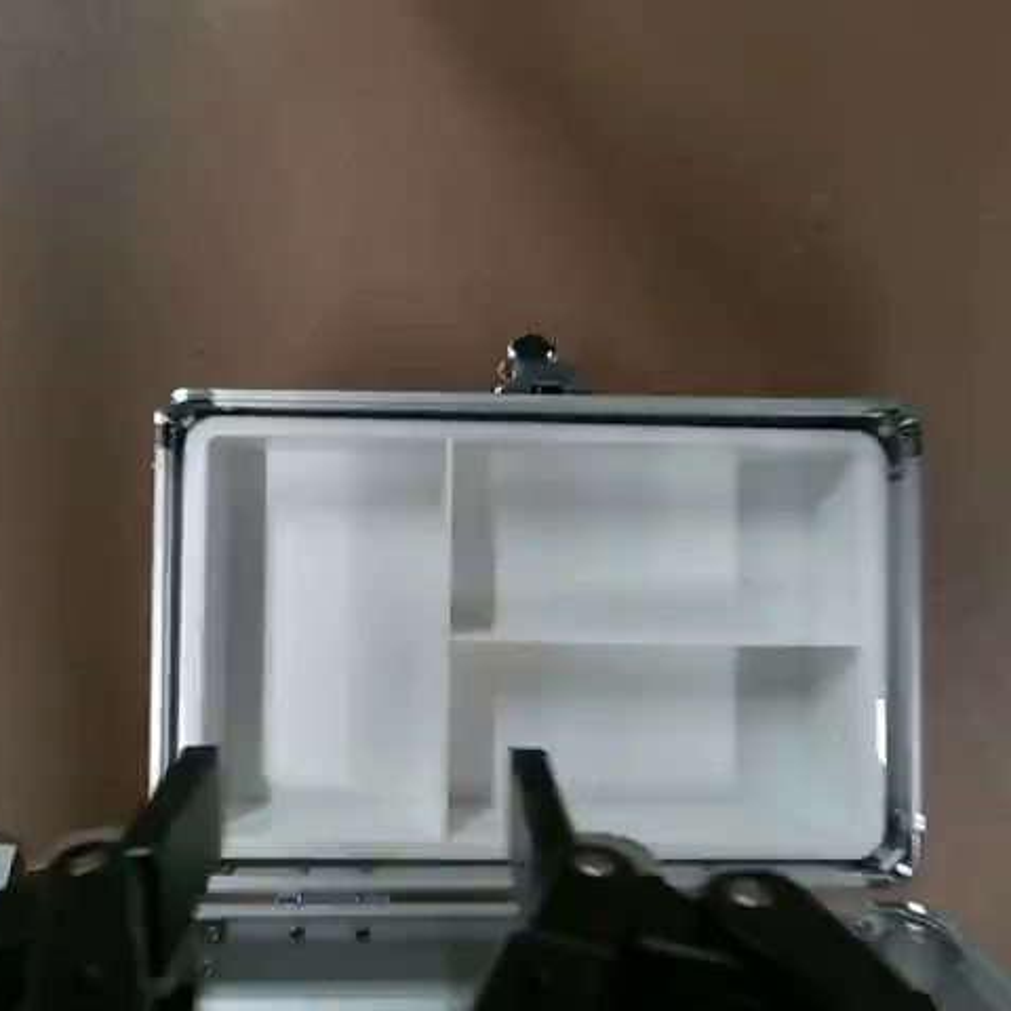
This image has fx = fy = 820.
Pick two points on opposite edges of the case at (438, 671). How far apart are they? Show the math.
Actual size ≈ 25.1 cm
Endpoints: (152, 673), (918, 669)
Apparent size = √((918 − 152)² + (673 − 669)²) = 766 px
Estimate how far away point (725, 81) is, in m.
0.389
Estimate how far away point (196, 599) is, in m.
0.267
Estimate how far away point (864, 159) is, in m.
0.391
